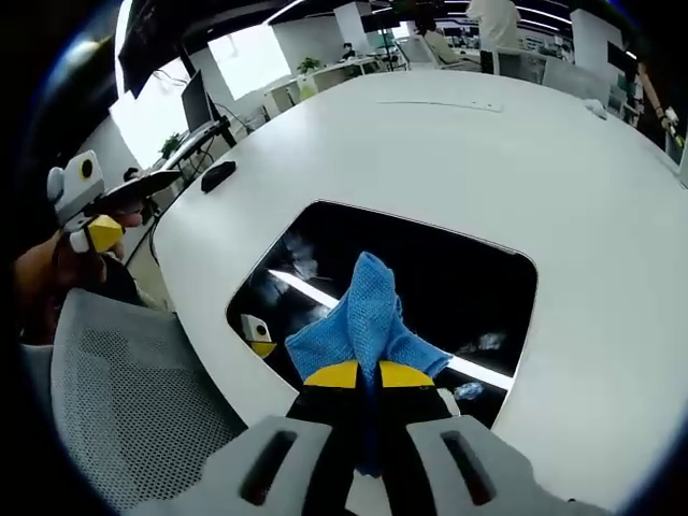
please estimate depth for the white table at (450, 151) Looks like 9.8 in.
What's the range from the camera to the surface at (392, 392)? Roughly 2.9 in from the viewpoint.
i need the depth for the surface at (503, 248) Looks like 5.7 in.
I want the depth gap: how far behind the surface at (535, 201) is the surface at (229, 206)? The gap is 6.1 in.
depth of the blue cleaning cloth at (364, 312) Depth: 4.3 in.
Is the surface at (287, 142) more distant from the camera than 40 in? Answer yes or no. No
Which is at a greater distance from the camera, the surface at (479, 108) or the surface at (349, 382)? It's the surface at (479, 108).
